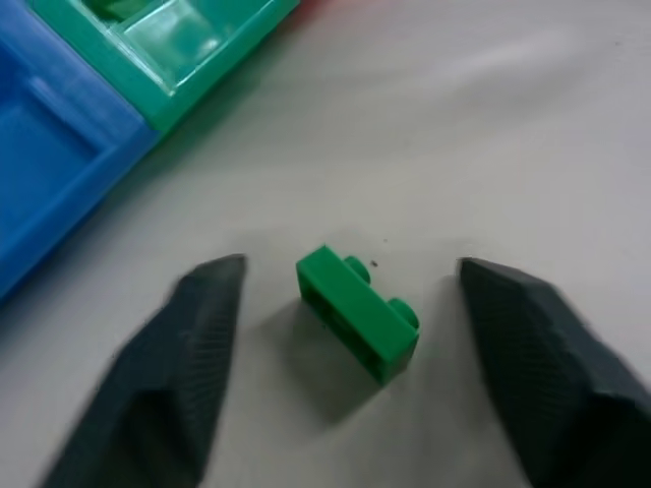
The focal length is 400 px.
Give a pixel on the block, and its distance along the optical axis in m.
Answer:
[359, 312], 0.088 m

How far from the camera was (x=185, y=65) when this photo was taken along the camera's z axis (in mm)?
127

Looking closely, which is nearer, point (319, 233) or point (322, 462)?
point (322, 462)

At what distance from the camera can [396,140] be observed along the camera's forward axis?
0.454 feet

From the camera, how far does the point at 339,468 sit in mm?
87

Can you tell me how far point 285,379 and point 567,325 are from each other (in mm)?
63

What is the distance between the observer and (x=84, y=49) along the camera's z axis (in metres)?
0.11

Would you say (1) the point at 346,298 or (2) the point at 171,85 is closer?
(1) the point at 346,298

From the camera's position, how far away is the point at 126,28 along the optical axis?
121mm

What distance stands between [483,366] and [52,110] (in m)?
0.13

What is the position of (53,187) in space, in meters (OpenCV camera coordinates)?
(-0.070, -0.015, 0.102)

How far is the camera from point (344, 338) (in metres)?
0.10

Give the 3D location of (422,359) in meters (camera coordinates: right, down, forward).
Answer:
(0.024, 0.028, 0.098)

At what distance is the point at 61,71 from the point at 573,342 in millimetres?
134

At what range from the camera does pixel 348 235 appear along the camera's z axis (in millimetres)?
121

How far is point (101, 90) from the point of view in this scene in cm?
10.9

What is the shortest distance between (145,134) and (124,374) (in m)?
0.08

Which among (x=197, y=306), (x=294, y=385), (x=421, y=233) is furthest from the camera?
(x=421, y=233)
